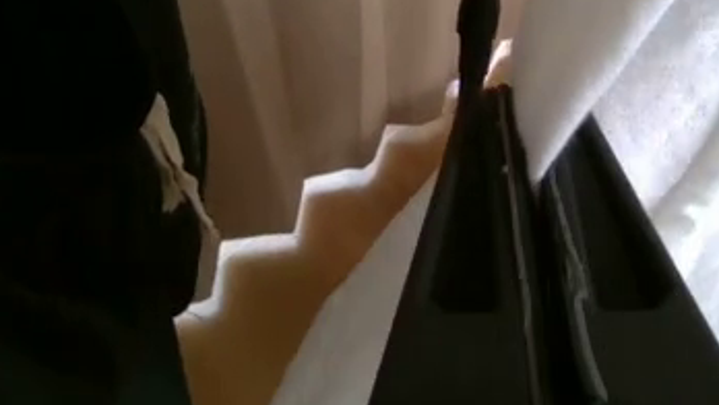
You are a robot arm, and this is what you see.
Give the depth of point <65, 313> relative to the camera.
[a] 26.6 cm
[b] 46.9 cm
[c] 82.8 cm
a
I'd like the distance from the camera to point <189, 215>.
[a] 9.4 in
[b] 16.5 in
b
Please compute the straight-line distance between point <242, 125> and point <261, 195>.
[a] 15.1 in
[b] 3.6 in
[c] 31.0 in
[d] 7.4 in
d
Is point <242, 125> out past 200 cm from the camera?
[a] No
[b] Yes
a
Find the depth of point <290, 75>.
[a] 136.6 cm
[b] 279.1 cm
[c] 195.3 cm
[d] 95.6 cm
d
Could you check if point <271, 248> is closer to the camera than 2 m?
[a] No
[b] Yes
b
